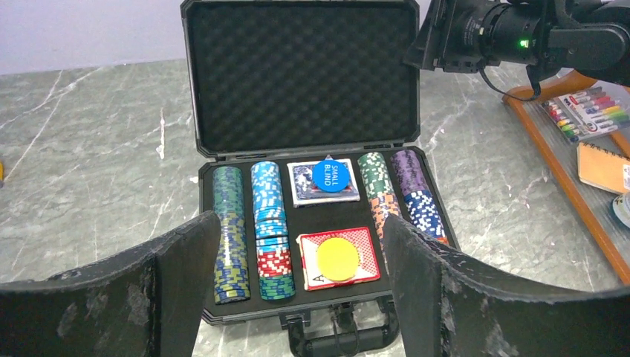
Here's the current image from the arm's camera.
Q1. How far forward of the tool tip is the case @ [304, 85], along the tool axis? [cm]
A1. roughly 32.6 cm

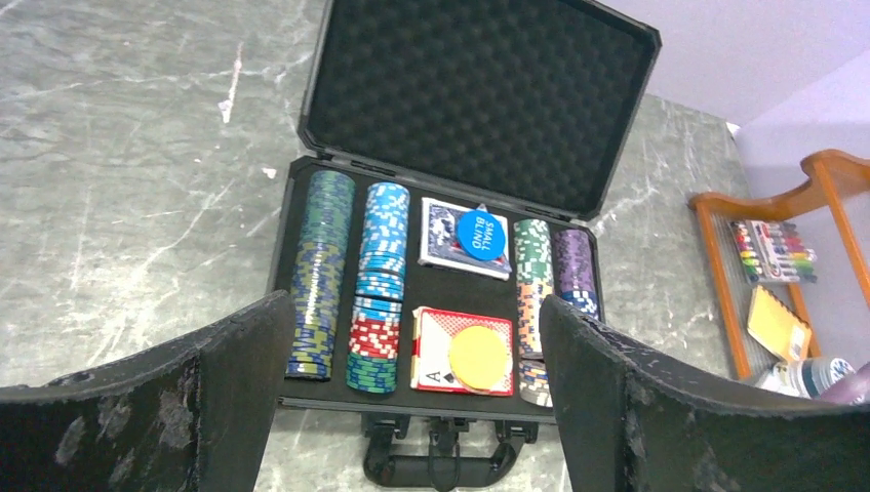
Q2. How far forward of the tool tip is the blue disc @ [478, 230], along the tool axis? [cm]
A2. roughly 19.0 cm

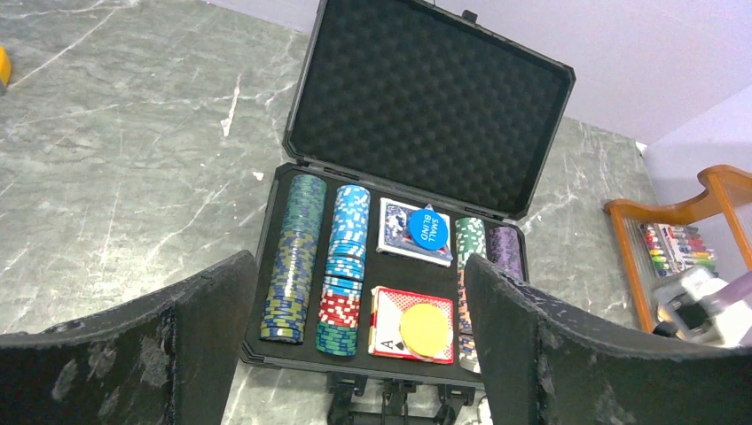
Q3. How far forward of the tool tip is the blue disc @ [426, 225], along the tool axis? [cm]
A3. roughly 18.3 cm

